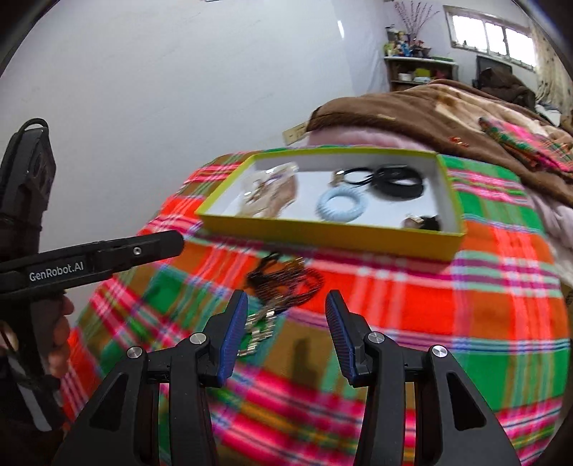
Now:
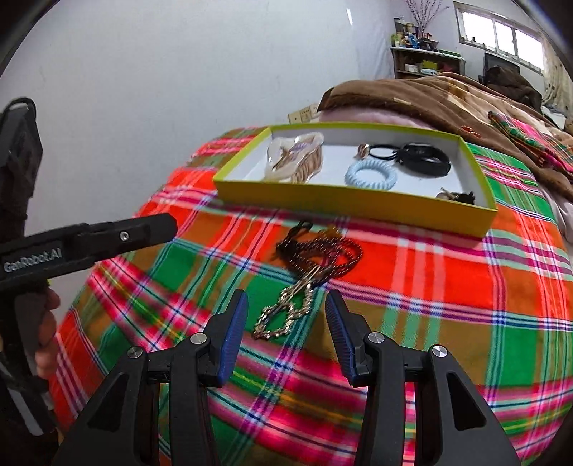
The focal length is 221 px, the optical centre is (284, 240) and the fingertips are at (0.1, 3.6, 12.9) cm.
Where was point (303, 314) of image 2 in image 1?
[267, 337]
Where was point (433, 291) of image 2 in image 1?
[390, 319]
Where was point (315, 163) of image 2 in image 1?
[291, 193]
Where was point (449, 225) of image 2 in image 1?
[414, 251]
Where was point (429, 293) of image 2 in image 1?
[385, 321]
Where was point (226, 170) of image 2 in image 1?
[210, 201]
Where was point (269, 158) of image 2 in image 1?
[245, 192]
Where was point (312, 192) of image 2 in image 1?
[281, 225]
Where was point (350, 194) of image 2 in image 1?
[314, 227]
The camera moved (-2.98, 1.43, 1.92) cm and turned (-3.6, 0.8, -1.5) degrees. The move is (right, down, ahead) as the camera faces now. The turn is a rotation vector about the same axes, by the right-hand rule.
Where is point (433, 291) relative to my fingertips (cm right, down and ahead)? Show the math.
In image 1: (390, 319)
Lens distortion: too large to triangulate
Estimated depth ~ 12.3 cm
Right of the camera ~ 10.2 cm
Down from the camera ~ 3.4 cm
From the fingertips = (right, down, depth) - fingertips = (10.2, 3.4, 12.3) - (0.1, 3.6, 12.9) = (10.1, -0.2, -0.6) cm
Between the fingers? no
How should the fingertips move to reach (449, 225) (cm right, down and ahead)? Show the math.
In image 1: (414, 251)
Lens distortion: too large to triangulate
Estimated depth ~ 14.5 cm
Right of the camera ~ 13.6 cm
Down from the camera ~ -1.3 cm
From the fingertips = (right, down, depth) - fingertips = (13.6, -1.3, 14.5) - (0.1, 3.6, 12.9) = (13.5, -4.9, 1.6) cm
Between the fingers? no
